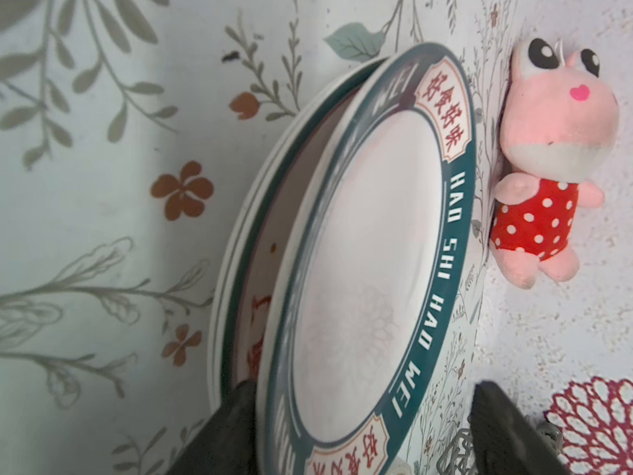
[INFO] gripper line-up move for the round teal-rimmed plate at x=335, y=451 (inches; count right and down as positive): -0.4, 2.1
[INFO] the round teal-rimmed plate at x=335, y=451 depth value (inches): 5.3
